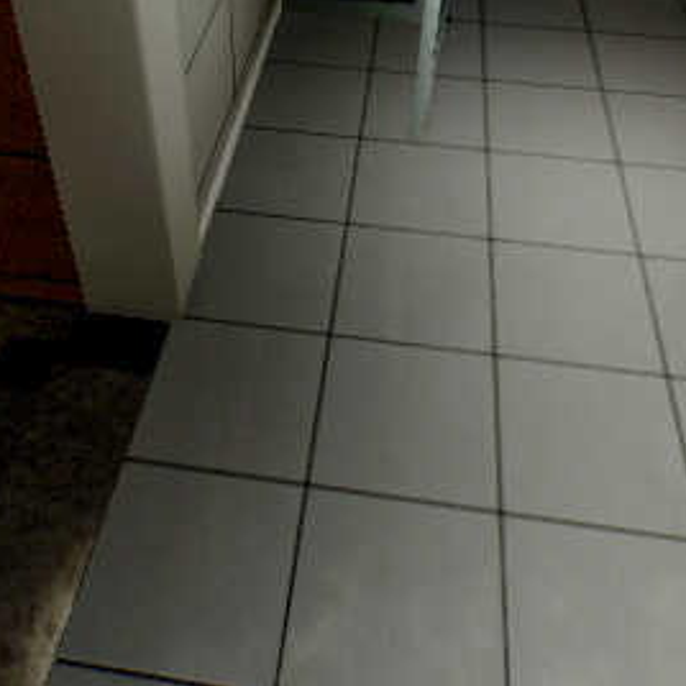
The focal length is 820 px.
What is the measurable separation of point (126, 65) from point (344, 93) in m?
1.68

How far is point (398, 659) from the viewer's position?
2.03m

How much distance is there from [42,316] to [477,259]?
145cm

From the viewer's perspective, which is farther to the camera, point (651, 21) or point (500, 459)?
point (651, 21)

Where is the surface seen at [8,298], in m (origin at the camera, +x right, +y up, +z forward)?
(-1.08, 0.15, 2.60)

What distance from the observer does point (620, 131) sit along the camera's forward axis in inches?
129

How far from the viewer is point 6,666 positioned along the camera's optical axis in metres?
1.96

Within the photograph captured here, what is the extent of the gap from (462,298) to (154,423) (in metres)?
1.04

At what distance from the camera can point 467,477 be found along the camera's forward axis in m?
2.31

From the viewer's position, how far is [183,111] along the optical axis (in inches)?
87.7

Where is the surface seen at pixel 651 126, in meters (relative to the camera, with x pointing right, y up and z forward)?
(1.26, 0.90, 3.31)

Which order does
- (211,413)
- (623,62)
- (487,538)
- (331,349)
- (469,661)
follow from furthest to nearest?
(623,62) > (331,349) > (211,413) > (487,538) > (469,661)

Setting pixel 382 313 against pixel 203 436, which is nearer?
pixel 203 436

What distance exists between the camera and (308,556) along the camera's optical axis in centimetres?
216

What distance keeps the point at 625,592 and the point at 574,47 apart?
250 cm

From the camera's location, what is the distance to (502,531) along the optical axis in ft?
7.30

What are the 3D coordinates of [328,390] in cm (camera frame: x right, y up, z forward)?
(-5, -12, 245)

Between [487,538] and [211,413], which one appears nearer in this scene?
[487,538]

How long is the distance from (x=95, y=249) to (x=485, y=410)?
1.21 m

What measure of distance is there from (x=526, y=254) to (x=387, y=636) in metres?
1.34

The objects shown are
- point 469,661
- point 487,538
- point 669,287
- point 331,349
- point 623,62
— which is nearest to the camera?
point 469,661

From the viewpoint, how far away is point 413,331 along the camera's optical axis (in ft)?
8.52

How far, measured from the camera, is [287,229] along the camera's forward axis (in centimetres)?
285
